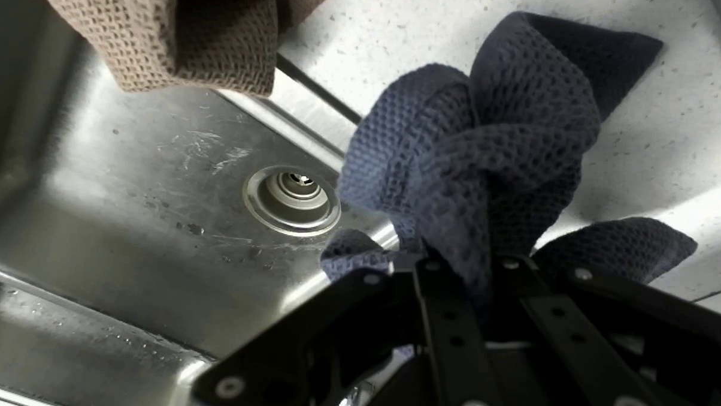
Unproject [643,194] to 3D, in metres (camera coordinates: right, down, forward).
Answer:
(0.181, -0.005, 0.279)

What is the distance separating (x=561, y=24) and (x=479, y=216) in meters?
0.142

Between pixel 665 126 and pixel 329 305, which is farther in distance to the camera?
pixel 665 126

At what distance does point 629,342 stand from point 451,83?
0.093 metres

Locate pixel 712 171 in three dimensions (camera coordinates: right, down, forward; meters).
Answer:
(0.210, -0.019, 0.260)

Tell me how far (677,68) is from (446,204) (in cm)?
18.2

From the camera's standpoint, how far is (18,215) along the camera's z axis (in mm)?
503

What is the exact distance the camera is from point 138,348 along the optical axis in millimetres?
815

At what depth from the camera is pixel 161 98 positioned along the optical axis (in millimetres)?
427

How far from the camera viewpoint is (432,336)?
9.1 cm

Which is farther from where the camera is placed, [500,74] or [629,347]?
[500,74]

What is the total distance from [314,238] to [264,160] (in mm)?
119

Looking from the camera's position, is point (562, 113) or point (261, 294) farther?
point (261, 294)

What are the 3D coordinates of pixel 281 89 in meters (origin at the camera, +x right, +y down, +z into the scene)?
(-0.048, -0.068, 0.265)

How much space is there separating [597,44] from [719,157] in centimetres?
11.6

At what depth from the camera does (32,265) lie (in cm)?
49.5

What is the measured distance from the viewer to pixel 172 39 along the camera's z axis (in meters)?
0.161

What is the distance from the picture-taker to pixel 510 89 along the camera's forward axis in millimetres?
146

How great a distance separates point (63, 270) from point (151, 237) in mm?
99

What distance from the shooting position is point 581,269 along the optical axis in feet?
0.397

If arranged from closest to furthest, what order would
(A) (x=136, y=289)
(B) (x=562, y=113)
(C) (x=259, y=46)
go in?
(B) (x=562, y=113)
(C) (x=259, y=46)
(A) (x=136, y=289)

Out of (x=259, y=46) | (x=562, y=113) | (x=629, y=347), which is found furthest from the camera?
(x=259, y=46)

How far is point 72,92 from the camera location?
0.431 meters
